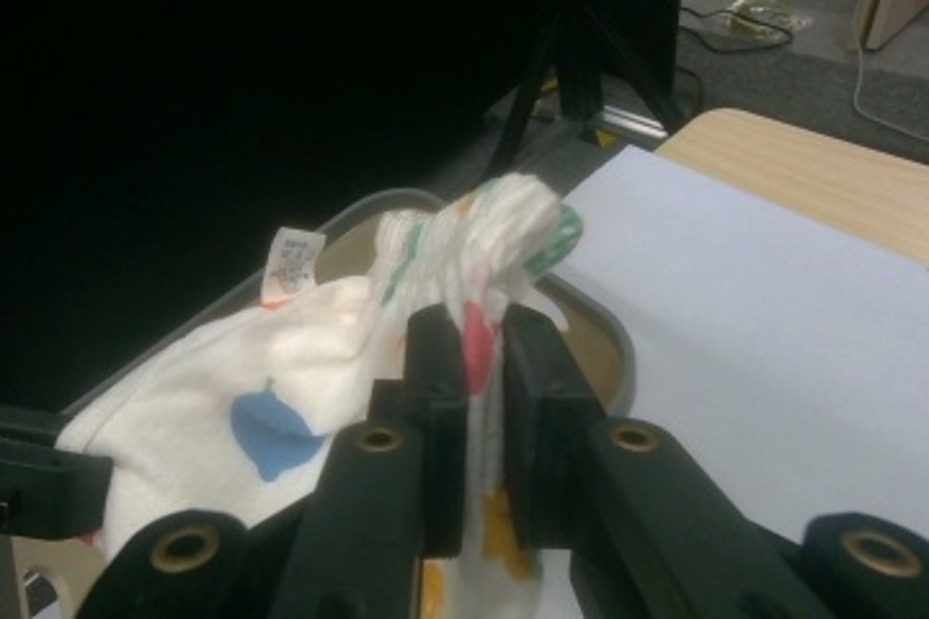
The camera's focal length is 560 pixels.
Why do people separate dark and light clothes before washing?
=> To stop dye from the dark clothes staining the light ones.
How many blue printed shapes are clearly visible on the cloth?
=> One
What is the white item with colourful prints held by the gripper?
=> A piece of printed fabric
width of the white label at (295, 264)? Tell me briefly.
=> Just about 1.6 cm.
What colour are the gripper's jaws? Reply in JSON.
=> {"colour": "black"}
